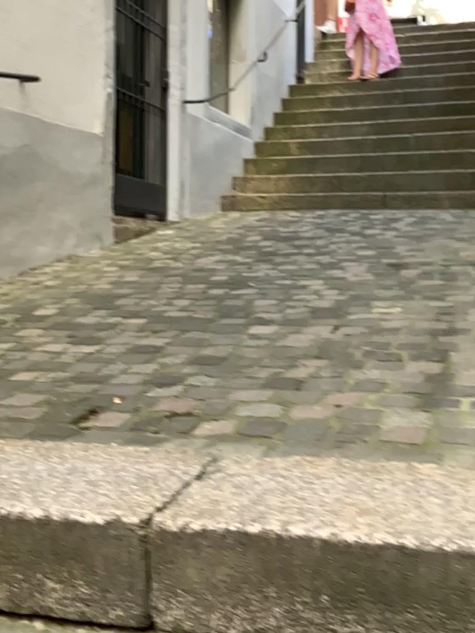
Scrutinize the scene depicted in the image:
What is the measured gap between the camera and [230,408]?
84.3 inches

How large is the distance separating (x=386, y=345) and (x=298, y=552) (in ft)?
4.27

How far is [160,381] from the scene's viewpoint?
94.7 inches

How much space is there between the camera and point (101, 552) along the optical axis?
5.04 feet

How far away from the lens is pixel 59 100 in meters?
4.66

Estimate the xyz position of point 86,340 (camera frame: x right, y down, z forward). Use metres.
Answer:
(-0.44, 0.07, 2.93)

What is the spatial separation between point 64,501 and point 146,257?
3.07 m

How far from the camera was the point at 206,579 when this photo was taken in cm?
148

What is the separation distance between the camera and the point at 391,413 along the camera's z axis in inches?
80.2

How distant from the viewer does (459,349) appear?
2569mm

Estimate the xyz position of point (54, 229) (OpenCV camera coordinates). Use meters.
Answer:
(-0.86, -0.41, 4.70)

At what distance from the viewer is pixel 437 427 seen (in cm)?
192

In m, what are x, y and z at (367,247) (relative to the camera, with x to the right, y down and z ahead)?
(0.61, -0.32, 4.60)

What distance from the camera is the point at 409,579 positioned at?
139 centimetres
